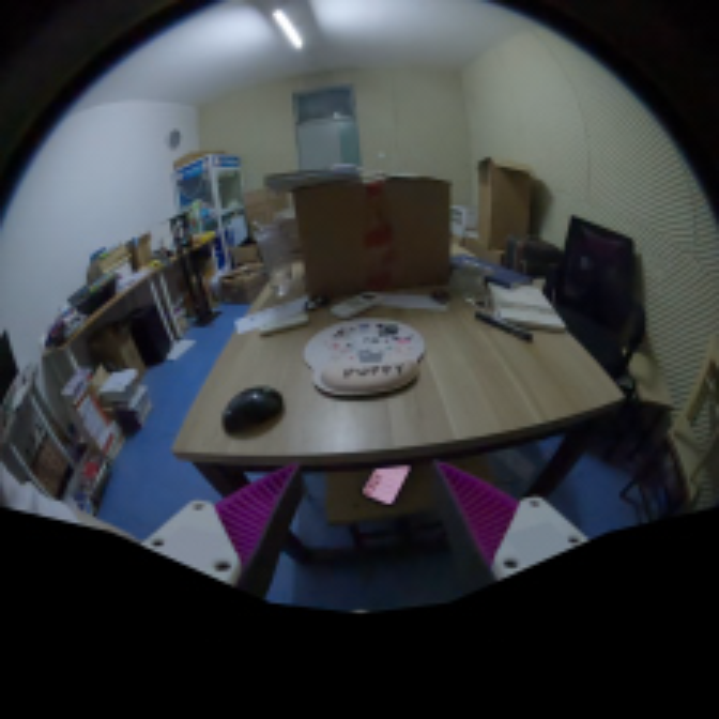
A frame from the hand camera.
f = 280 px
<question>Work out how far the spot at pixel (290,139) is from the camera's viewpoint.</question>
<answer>2955 mm</answer>
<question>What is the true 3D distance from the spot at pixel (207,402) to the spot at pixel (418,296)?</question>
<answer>572 mm</answer>
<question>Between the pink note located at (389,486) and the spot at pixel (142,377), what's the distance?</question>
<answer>2292 mm</answer>
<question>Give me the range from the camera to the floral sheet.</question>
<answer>not visible</answer>
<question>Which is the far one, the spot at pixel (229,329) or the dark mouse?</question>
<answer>the spot at pixel (229,329)</answer>
